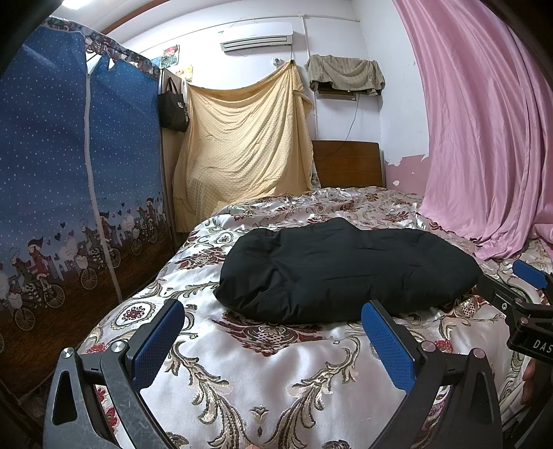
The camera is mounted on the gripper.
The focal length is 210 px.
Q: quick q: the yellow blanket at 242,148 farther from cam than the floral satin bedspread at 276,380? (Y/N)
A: Y
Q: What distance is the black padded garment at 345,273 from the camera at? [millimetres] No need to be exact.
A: 309 millimeters
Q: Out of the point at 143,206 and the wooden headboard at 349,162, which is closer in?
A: the point at 143,206
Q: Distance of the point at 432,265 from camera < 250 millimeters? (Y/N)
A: N
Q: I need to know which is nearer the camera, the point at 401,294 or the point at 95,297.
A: the point at 401,294
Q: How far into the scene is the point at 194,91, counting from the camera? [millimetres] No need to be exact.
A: 1526 millimeters
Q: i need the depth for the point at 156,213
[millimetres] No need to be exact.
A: 1145 millimeters
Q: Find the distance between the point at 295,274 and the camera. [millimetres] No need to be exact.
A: 337 millimeters
